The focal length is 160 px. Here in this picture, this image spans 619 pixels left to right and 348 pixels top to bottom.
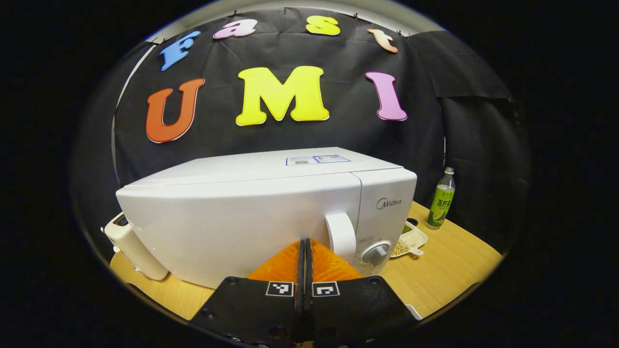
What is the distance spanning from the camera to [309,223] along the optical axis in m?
0.12

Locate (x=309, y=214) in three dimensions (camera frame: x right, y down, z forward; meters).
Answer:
(0.001, 0.035, 0.119)

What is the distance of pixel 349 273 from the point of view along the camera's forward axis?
3.11 inches

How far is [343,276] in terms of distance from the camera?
0.08m

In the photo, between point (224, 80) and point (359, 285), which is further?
point (224, 80)

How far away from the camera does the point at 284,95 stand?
1.569 ft

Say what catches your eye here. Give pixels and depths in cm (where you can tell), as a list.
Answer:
- white handle (340, 237): 10.9 cm
- white toaster (128, 241)
- white microwave (251, 212): 11.3 cm

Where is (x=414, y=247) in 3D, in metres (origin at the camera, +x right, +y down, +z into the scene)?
(0.239, 0.182, 0.251)

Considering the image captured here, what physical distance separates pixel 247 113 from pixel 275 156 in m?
0.33

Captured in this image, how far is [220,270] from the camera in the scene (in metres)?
0.13

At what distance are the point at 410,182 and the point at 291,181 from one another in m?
0.11

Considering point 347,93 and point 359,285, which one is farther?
point 347,93

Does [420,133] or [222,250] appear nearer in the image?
[222,250]

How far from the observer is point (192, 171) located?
0.17 metres

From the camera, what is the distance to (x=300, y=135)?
0.52 m

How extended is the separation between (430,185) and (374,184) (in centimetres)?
69.4

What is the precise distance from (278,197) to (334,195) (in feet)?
0.14

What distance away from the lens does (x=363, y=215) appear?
0.415 ft
